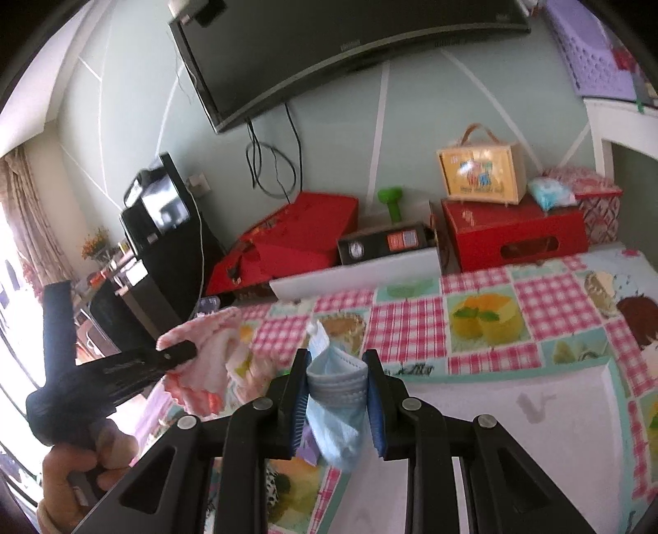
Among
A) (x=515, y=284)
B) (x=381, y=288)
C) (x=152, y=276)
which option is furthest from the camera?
(x=152, y=276)

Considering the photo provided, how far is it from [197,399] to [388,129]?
72.7 centimetres

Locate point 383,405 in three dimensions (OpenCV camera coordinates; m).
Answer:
(0.016, 0.038, 0.075)

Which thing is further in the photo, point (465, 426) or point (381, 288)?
point (381, 288)

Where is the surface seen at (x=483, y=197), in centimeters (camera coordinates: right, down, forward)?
(35.7, -21.9, 49.6)

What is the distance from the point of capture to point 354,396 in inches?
3.87

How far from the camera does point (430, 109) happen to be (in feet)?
1.686

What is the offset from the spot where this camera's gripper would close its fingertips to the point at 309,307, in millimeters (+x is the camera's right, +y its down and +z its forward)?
(-50, 0, 380)

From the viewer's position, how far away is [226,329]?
9.96 inches

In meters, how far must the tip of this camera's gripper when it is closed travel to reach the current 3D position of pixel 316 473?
0.196

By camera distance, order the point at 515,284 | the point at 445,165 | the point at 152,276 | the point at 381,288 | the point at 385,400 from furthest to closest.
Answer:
the point at 152,276 → the point at 445,165 → the point at 381,288 → the point at 515,284 → the point at 385,400

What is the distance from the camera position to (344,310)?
45.6 centimetres

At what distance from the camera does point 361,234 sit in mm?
494

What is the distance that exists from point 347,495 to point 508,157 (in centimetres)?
62.7

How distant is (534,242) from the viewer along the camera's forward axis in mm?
389

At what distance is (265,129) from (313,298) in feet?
1.900

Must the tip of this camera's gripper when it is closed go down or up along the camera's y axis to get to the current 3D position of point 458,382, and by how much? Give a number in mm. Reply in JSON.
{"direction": "down", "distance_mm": 64}

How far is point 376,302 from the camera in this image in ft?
1.431

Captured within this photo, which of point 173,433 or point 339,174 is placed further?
point 339,174

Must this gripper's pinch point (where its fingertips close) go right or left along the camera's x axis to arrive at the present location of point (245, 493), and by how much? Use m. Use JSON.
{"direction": "left", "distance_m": 0.021}

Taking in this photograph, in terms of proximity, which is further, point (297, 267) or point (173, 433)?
point (297, 267)

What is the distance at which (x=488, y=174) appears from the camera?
1.475 ft

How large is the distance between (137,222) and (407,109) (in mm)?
908

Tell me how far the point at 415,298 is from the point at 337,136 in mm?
534

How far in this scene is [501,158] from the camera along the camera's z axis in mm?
396

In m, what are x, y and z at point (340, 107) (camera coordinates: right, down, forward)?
(0.020, -0.519, 0.583)

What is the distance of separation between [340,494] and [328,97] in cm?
84.5
